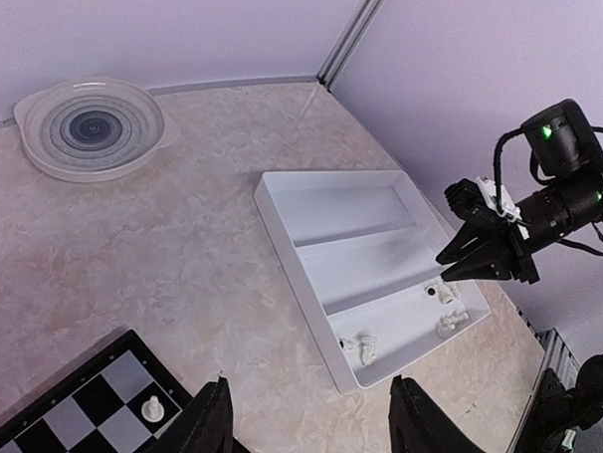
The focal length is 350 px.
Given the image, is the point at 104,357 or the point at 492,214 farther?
the point at 492,214

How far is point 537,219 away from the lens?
0.29 metres

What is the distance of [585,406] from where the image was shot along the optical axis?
0.33m

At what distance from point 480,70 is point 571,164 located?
357 millimetres

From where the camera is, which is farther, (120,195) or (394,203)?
(394,203)

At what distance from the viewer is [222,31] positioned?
1.608 ft

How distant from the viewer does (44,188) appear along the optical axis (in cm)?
30.9

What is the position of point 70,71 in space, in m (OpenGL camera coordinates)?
(-0.312, 0.208, -0.370)

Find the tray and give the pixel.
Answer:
(285,222)

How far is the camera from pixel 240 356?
308mm

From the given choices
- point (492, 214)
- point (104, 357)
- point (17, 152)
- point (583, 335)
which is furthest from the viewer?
point (583, 335)

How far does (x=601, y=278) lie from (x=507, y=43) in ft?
1.49

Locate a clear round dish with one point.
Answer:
[91,127]

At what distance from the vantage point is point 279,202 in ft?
1.45

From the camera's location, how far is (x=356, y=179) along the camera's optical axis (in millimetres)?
520

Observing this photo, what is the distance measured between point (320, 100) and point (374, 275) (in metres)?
0.38

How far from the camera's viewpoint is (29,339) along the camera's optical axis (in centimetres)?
22.6

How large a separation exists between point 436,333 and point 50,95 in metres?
0.59

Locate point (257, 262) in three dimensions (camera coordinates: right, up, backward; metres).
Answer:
(-0.048, -0.039, -0.379)
